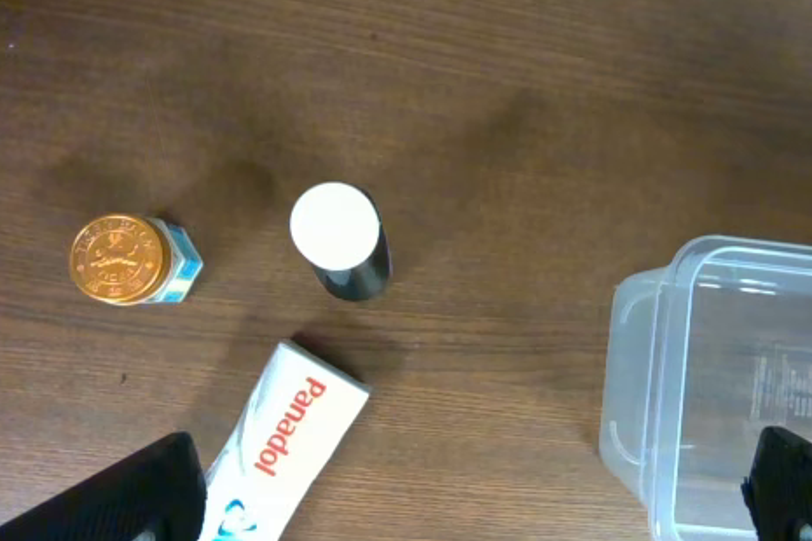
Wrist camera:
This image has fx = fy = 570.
Which one is less far from the gripper tips: the white Panadol box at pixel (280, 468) or the white cap?
The white cap
From the tips of the fingers, how far forward along the approach axis is the gold-lidded jar?
About 14.7 centimetres
Where's the gold-lidded jar relative to the claw, left or right?
Left
